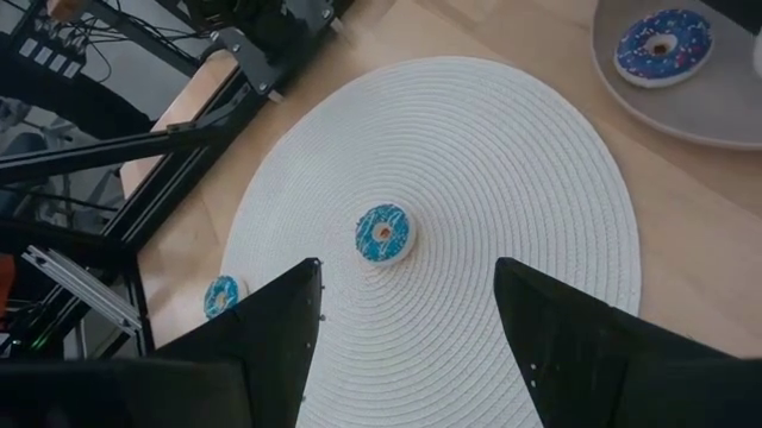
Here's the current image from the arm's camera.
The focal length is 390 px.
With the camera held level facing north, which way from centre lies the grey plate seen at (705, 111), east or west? east
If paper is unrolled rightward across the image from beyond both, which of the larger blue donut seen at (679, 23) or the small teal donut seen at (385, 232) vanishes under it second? the larger blue donut
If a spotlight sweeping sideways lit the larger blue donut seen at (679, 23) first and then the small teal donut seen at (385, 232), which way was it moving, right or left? left
